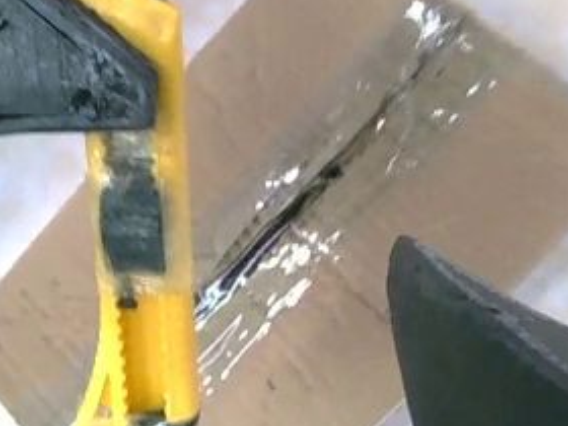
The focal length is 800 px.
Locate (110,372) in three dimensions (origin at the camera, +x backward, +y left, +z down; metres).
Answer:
(-0.194, 0.043, 0.039)

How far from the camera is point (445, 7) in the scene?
329 mm

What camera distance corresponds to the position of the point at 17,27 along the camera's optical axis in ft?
0.504

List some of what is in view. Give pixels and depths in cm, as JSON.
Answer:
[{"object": "express box", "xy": [353, 187], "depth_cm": 33.3}]

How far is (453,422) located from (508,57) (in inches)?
8.90

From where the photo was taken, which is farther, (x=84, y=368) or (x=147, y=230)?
(x=84, y=368)

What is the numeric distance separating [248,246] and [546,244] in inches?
4.60

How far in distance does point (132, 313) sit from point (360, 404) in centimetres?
15.2

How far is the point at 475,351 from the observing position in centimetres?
11.2

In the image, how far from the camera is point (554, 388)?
90 millimetres

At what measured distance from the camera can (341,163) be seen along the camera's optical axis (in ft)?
1.100

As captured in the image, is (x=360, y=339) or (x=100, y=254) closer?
(x=100, y=254)

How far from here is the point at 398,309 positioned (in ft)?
0.493

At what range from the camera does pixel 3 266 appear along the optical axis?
0.490 m

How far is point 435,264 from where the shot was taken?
134 millimetres

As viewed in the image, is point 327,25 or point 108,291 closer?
point 108,291

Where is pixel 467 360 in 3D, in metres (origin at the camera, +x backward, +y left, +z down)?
(-0.115, -0.025, 0.020)

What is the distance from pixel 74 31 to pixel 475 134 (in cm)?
20.3
